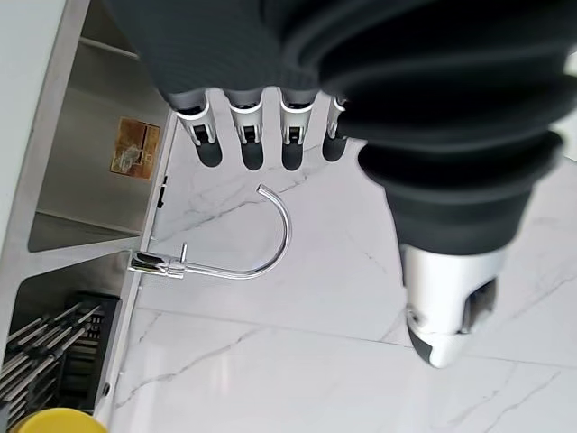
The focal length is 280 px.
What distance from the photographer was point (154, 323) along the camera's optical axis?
26.69 inches

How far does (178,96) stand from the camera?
92 mm

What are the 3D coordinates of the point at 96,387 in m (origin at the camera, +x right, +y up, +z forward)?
(-0.354, -0.278, 0.502)

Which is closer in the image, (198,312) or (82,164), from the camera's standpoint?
(82,164)

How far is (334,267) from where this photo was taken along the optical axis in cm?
79.6

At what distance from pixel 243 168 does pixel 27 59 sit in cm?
54.4

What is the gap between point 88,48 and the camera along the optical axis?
1.729ft

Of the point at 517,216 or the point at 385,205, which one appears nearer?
the point at 517,216

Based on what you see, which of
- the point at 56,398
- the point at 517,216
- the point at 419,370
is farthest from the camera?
the point at 419,370

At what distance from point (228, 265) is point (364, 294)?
0.400m

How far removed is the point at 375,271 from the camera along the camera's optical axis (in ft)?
2.721

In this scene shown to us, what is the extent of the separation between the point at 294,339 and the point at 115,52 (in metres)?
0.762

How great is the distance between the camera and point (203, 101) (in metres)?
0.110

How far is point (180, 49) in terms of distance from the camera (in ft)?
0.212

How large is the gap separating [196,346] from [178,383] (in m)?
0.099

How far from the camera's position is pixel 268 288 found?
2.455 feet

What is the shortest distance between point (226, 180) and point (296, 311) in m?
0.395

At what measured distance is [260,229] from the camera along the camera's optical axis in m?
0.738

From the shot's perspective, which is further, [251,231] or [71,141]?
[251,231]

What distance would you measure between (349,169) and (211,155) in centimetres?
69.2

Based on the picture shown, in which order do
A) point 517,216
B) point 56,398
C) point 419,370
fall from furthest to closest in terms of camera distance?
point 419,370
point 56,398
point 517,216

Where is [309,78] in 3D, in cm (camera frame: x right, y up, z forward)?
(0.4, 4.0, 7.4)

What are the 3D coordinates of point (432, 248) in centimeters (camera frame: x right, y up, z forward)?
(3.3, -0.4, 6.8)
